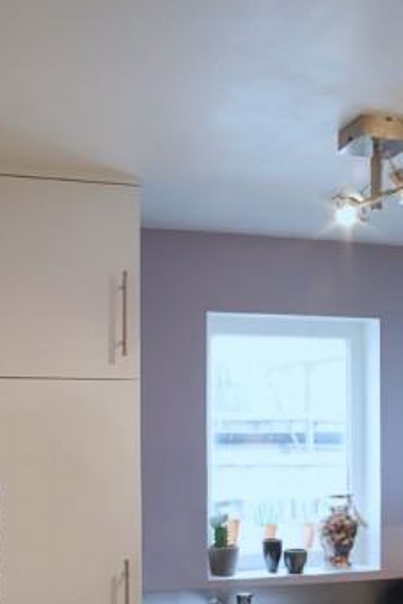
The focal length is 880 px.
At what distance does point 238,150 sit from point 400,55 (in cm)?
69

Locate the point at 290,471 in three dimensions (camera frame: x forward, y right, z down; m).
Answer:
(3.45, 0.35, 0.68)

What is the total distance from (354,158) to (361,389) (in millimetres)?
1334

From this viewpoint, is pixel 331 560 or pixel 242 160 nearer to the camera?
pixel 242 160

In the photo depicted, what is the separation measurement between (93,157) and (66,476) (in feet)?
2.97

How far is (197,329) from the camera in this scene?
3270mm

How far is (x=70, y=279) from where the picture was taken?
2625 mm

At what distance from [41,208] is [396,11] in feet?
4.30

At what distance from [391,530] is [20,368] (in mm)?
1672

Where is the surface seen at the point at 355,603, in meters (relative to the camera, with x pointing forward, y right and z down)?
(3.25, 0.59, 1.16)

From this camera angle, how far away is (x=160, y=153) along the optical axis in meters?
2.50

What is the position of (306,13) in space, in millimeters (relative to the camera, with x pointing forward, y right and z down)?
(1648, 191, -511)

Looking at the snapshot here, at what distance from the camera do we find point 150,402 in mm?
3194

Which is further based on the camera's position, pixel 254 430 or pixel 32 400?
pixel 254 430

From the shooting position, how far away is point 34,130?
235 cm

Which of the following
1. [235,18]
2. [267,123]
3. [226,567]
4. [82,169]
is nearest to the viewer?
[235,18]

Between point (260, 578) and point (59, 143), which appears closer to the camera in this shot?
point (59, 143)

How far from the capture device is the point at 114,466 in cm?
259

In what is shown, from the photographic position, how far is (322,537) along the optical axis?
11.0 feet

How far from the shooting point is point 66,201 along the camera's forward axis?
2650 mm

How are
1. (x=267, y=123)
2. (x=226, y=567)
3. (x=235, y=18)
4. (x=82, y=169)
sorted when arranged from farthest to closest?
1. (x=226, y=567)
2. (x=82, y=169)
3. (x=267, y=123)
4. (x=235, y=18)

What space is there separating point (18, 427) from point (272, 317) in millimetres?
1234

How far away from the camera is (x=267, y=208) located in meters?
3.02
